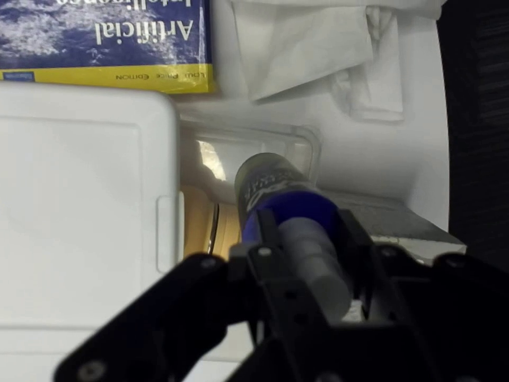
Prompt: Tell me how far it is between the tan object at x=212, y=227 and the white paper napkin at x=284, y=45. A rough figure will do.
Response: 0.17 metres

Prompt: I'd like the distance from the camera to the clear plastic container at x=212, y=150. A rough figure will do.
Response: 0.39 metres

